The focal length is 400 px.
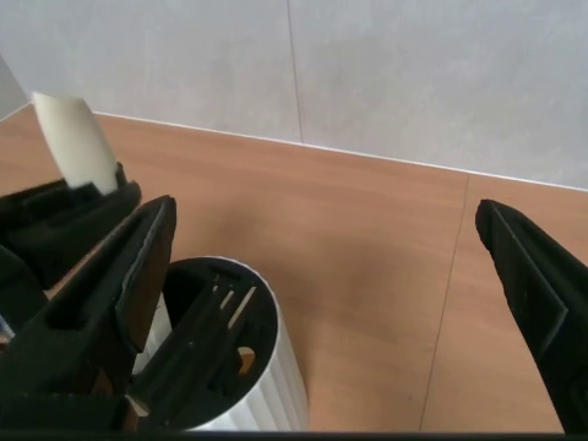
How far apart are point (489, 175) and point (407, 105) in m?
0.187

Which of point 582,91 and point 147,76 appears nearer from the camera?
point 582,91

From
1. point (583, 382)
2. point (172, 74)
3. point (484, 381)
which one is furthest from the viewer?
point (172, 74)

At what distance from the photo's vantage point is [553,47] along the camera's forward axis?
0.524 m

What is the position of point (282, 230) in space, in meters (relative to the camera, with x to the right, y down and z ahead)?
(-0.019, 0.016, 0.641)

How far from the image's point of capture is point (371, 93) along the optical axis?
2.200ft

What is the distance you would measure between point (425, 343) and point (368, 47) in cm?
44.2

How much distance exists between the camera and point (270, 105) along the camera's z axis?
77.0 cm

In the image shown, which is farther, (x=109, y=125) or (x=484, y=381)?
(x=109, y=125)

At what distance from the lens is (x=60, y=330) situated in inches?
2.92

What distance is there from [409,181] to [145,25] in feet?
1.864

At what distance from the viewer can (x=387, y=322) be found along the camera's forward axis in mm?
506

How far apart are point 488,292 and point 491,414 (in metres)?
0.159

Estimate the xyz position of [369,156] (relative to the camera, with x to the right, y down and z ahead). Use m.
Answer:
(0.142, -0.122, 0.753)

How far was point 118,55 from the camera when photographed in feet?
2.714

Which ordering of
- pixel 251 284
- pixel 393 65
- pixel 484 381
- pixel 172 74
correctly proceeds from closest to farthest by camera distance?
pixel 251 284 < pixel 484 381 < pixel 393 65 < pixel 172 74

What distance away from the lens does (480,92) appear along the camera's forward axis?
1.966ft

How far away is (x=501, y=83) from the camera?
580mm

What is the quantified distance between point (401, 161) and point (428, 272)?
0.252 m

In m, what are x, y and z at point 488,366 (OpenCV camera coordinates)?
(0.222, 0.168, 0.453)

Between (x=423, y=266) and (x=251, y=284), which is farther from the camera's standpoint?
(x=423, y=266)

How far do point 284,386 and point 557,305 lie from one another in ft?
0.859

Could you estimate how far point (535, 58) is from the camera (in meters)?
0.541
